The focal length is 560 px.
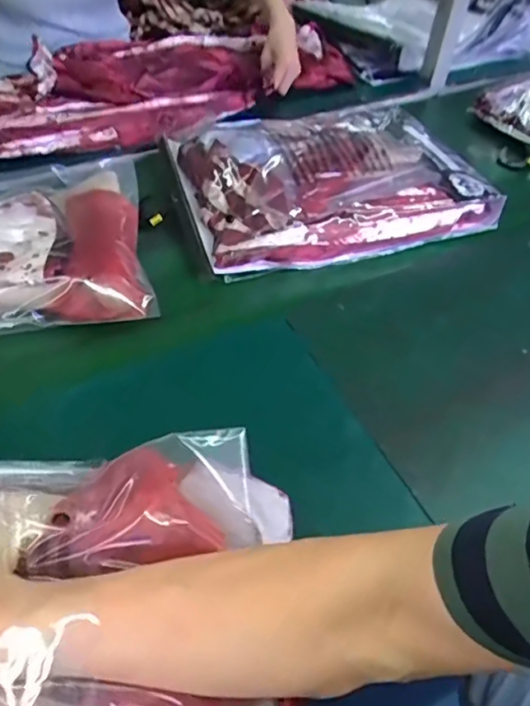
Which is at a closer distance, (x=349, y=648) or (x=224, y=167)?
(x=349, y=648)

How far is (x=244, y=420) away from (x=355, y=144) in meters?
0.446

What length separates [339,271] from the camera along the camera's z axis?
0.720m

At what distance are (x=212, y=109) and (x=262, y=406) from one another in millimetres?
632

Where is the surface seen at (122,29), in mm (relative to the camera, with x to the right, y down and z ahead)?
(-302, -686, 1180)

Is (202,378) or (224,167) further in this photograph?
(224,167)

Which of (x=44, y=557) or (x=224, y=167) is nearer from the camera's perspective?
(x=44, y=557)

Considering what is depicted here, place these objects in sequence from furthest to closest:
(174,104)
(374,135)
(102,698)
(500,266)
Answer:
(174,104), (374,135), (500,266), (102,698)

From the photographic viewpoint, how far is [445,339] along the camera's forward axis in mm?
624

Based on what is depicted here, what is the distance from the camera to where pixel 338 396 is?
0.579 metres

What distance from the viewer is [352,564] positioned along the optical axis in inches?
12.70

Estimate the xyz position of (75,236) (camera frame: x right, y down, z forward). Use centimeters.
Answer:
(-21.1, -12.9, 61.9)

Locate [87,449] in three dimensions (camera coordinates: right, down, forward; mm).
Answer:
(-176, 96, 553)

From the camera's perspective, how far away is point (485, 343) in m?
0.624

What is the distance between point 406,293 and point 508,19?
0.809 meters

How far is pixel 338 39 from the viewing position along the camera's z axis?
1.164 metres

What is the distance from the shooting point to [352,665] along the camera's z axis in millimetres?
320

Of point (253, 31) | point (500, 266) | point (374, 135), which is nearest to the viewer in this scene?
point (500, 266)

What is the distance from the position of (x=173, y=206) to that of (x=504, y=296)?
438mm

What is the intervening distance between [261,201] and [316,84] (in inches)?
17.64

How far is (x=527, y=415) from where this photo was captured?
22.41 inches

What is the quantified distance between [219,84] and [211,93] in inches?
0.82

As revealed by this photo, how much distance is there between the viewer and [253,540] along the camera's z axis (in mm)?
422
